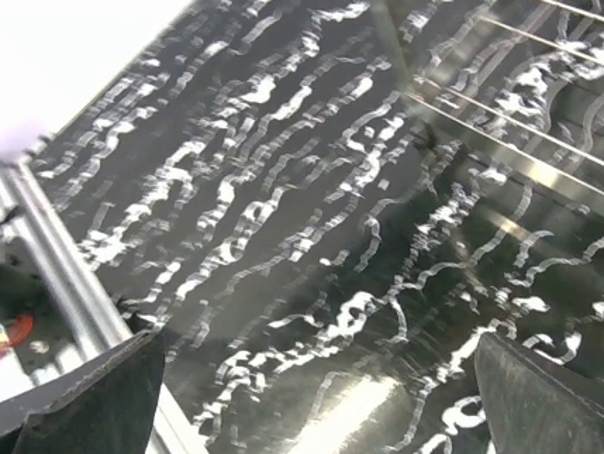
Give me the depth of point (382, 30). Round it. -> About 0.44 m
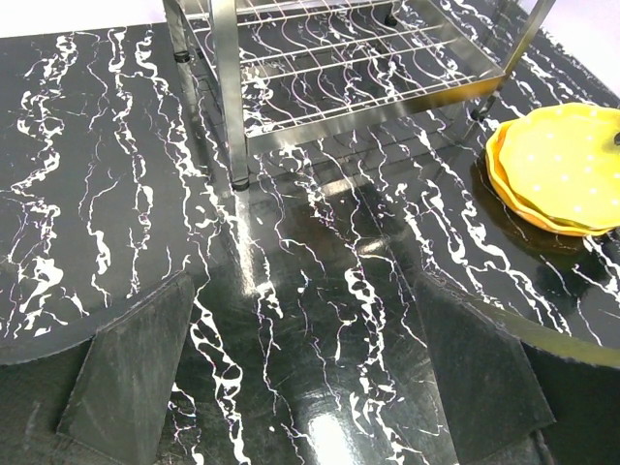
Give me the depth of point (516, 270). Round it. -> About 0.43 m
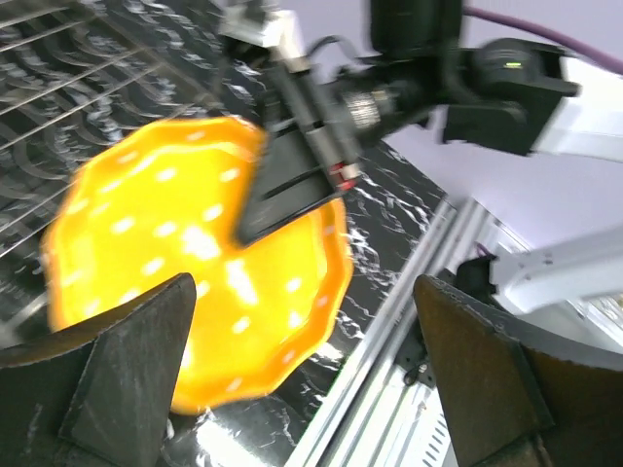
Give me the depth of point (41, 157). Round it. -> About 0.48 m
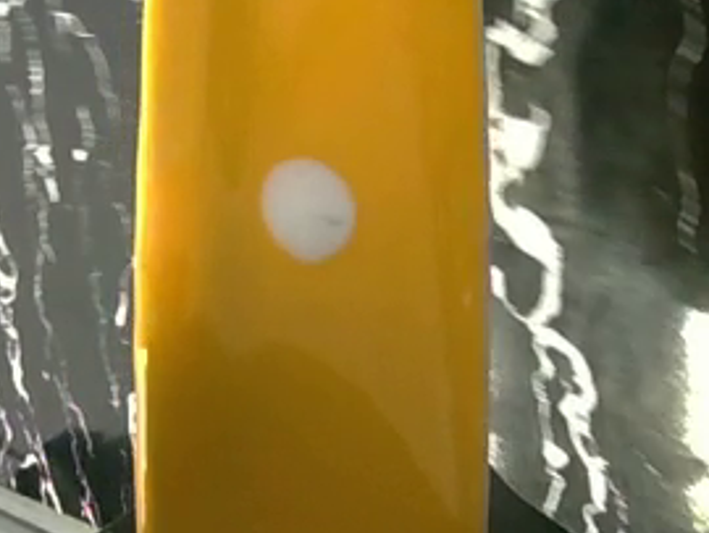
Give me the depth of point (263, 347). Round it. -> About 0.07 m
